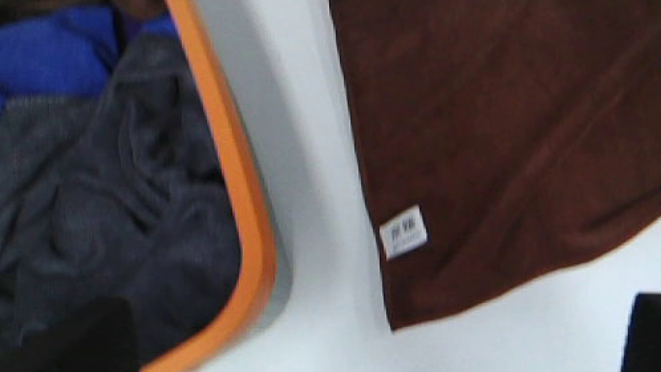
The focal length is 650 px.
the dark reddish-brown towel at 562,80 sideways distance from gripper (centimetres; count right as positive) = 14
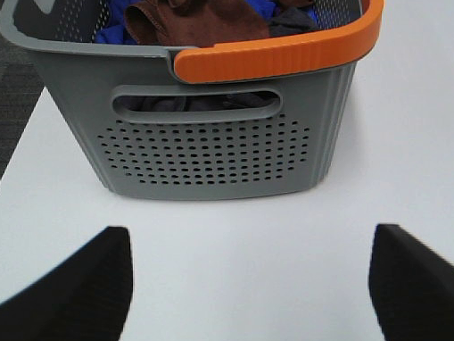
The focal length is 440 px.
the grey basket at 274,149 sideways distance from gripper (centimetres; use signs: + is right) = 2
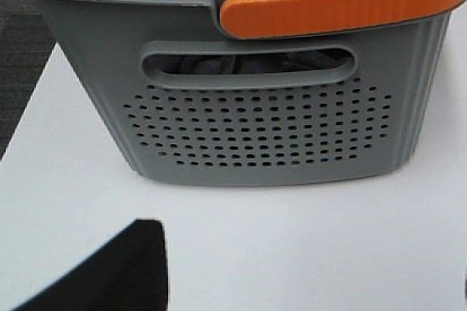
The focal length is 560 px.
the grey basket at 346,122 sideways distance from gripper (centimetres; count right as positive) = 2
